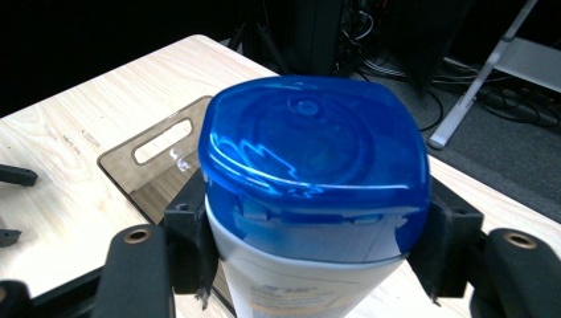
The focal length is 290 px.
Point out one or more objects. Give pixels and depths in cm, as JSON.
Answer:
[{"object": "tray", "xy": [142, 164], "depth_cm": 35.1}, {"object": "bottle", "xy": [311, 192], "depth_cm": 5.9}]

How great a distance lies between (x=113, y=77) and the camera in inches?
20.14

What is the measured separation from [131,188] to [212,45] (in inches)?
14.04

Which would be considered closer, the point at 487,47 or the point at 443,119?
the point at 443,119

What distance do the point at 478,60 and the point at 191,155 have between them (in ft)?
6.11

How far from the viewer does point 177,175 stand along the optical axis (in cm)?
37.9

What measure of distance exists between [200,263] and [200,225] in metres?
0.01

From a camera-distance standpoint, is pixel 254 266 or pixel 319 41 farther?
pixel 319 41

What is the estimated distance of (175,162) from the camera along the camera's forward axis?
1.273ft

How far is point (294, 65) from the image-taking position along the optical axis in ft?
4.92

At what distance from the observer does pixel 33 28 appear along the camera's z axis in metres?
0.80

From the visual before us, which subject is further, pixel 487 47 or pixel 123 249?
pixel 487 47

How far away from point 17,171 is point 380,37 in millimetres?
1697

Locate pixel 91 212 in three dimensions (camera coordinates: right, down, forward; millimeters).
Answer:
(-227, 65, 345)

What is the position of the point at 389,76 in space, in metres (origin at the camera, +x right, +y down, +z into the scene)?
(0.612, -0.461, 1.602)

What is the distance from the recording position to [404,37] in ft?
4.82

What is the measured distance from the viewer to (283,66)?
137.9 centimetres

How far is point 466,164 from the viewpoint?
1241 mm
